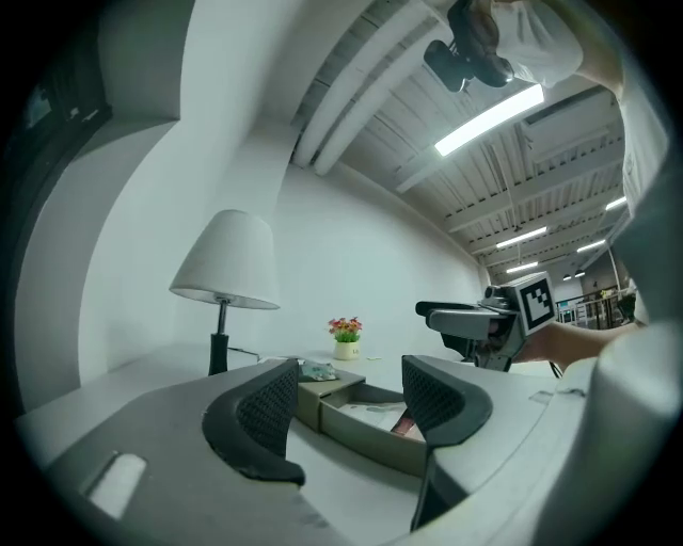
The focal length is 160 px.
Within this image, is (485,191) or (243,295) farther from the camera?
(485,191)

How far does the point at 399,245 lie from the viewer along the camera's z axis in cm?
192.7

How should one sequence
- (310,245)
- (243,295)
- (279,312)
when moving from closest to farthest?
1. (243,295)
2. (279,312)
3. (310,245)

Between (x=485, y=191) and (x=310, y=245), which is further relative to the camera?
(x=485, y=191)

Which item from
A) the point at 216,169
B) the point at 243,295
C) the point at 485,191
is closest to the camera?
the point at 243,295

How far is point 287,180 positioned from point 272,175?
0.993ft

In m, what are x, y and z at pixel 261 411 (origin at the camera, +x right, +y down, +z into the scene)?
(-0.043, 0.072, 0.063)

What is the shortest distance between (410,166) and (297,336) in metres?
2.36

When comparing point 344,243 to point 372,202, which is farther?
point 372,202

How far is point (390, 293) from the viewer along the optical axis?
166.7 centimetres

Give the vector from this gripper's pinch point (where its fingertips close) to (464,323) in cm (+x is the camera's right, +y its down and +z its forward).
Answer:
(12.9, 0.3, 4.5)

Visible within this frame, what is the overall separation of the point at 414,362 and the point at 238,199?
117.9 cm

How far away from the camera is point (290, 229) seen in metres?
1.23

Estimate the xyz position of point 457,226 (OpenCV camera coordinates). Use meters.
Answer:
(2.160, -0.912, 2.658)

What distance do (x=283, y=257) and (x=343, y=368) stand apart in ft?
2.93

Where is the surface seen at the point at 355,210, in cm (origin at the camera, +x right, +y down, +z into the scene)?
(12.3, -68.7, 167.0)

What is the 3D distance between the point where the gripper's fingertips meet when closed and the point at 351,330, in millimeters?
640

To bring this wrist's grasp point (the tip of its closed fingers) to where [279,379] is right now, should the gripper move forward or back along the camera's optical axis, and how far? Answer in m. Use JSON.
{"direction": "back", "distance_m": 0.027}

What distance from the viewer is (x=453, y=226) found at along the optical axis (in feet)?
8.95

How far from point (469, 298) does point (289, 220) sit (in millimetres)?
3605

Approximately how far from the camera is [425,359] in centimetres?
9.4

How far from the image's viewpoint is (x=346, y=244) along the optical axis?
149.8 cm

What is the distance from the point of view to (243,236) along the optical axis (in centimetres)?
25.0

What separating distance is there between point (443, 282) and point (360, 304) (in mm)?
1715

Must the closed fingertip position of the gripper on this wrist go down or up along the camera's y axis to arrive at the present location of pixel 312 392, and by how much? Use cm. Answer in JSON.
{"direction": "down", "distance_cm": 12.2}

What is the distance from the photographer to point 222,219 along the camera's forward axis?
0.806ft

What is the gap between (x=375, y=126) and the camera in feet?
4.72
